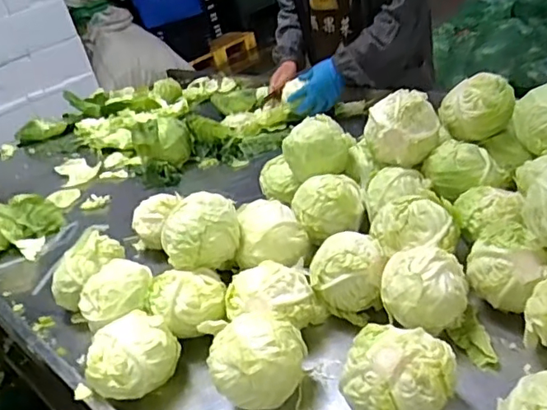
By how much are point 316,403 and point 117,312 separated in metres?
0.336

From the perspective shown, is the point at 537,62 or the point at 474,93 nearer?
the point at 474,93

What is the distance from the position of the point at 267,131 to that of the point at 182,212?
0.622 meters

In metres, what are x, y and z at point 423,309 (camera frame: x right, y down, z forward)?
(0.192, 0.133, 0.703)

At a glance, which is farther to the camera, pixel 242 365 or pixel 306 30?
pixel 306 30

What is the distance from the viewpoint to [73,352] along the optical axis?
0.905 m

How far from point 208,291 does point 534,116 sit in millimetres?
577

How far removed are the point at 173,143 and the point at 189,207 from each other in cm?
54.2

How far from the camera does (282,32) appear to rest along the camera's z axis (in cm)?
152.2

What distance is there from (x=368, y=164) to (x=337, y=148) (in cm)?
7.0

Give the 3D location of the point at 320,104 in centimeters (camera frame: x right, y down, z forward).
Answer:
(11.6, -25.1, 137.0)

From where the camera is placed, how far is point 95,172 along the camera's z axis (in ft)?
4.825

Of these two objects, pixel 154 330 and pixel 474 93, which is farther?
pixel 474 93

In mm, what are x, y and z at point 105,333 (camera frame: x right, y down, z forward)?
(-238, 181, 776)

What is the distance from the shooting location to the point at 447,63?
76.30 inches

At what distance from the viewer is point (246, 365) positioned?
65.7 centimetres

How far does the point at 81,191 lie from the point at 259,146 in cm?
46.3

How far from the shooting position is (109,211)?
1.331 meters

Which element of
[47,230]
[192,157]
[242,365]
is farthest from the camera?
[192,157]

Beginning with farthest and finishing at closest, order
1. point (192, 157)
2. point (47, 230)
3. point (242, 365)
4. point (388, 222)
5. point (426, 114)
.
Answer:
point (192, 157), point (47, 230), point (426, 114), point (388, 222), point (242, 365)

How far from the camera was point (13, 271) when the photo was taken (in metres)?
1.177

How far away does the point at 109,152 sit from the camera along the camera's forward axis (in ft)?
5.088

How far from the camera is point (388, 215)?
0.819 meters
